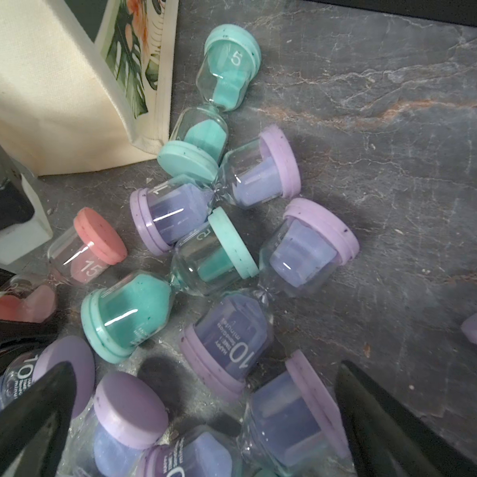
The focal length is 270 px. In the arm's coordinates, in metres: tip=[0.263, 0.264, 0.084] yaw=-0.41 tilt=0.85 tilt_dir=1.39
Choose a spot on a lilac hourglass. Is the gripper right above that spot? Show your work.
Lilac hourglass: pixel (227, 335)
Spot straight below the gripper: (225, 372)
Offset right in the image ≈ 0.002 m
Offset up in the image ≈ 0.016 m
Image right, in the arm's axes = (cos(yaw), sin(yaw)) = (cos(-0.41), sin(-0.41)) = (0.917, -0.399)
Image up, in the arm's axes = (-sin(yaw), cos(yaw)) = (0.399, 0.917)
Move = offset right × image right + offset up × image up = 0.002 × (0.917, -0.399) + 0.016 × (0.399, 0.917) = (0.008, 0.014) m
Goal = tip + move = (0.263, 0.264) + (0.008, 0.014) = (0.271, 0.278) m
Length of the move = √(0.008² + 0.014²) = 0.016 m
Lined up (within 0.02 m)? 0.016 < 0.02, so yes
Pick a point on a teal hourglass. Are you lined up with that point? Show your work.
Teal hourglass: pixel (128, 313)
Spot straight below the gripper: (225, 372)
Offset right in the image ≈ -0.056 m
Offset up in the image ≈ 0.026 m
Image right, in the arm's axes = (cos(yaw), sin(yaw)) = (cos(-0.41), sin(-0.41)) = (0.917, -0.399)
Image up, in the arm's axes = (-sin(yaw), cos(yaw)) = (0.399, 0.917)
Move = offset right × image right + offset up × image up = -0.056 × (0.917, -0.399) + 0.026 × (0.399, 0.917) = (-0.041, 0.046) m
Goal = tip + move = (0.263, 0.264) + (-0.041, 0.046) = (0.222, 0.310) m
Length of the move = √((-0.041)² + 0.046²) = 0.062 m
Lined up (within 0.02 m)? 0.062 ≥ 0.02, so no
